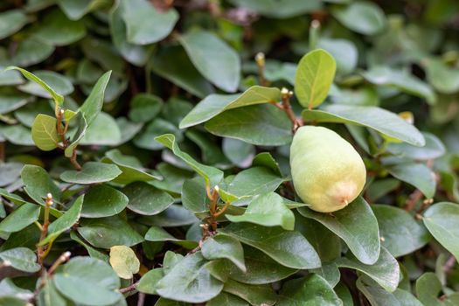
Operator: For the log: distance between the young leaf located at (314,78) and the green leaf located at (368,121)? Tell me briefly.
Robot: Around 4.7 cm.
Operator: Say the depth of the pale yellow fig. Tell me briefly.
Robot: Its depth is about 46.5 cm.
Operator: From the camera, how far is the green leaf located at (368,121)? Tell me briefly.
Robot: I'd estimate 52.1 cm.
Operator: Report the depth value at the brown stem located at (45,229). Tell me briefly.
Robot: The camera is 45.4 cm from the brown stem located at (45,229).
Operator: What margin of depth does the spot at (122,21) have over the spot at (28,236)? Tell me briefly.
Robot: About 12.7 cm further away.
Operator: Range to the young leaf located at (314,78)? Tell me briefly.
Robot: Depth: 53.0 cm.
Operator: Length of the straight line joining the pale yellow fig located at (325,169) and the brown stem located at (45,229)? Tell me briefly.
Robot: Best guess: 16.8 cm.
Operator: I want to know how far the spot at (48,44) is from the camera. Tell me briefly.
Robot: I'd estimate 61.4 cm.
